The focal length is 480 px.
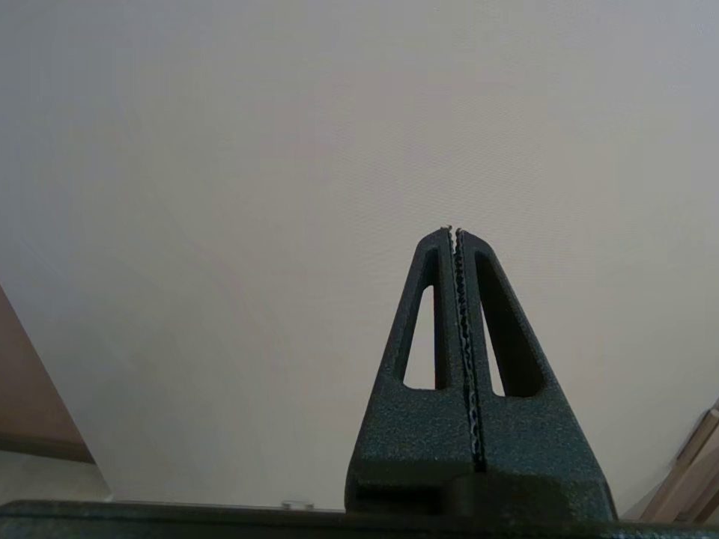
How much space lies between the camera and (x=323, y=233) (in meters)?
0.508

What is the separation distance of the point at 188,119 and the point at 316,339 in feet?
0.932

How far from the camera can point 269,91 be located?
43.0cm

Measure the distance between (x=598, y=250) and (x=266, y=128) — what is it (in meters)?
0.343

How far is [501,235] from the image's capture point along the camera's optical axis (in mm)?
480

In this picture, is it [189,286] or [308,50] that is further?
[189,286]

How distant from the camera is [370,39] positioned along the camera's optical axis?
393mm

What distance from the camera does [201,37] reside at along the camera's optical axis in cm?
41.3

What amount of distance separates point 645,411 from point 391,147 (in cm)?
48.1

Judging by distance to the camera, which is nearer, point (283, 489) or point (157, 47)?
point (157, 47)

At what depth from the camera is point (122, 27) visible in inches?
16.46

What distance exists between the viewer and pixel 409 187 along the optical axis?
1.520ft

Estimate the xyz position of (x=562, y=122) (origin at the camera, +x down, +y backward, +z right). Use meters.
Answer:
(-0.127, -0.406, 0.176)

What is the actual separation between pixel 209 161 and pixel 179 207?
0.068 m

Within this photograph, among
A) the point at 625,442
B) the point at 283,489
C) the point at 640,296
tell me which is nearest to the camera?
the point at 640,296

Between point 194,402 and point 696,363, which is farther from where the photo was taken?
point 194,402

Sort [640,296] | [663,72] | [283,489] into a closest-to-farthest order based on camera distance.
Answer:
[663,72]
[640,296]
[283,489]

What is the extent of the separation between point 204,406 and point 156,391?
68mm

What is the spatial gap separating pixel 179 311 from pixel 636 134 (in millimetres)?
526

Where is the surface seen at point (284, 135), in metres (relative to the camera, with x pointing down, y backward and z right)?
(-0.121, -0.451, -0.066)

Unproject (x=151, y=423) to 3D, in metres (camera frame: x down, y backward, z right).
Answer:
(0.229, -0.752, -0.306)

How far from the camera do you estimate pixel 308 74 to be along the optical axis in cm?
41.6

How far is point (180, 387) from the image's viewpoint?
0.695 metres
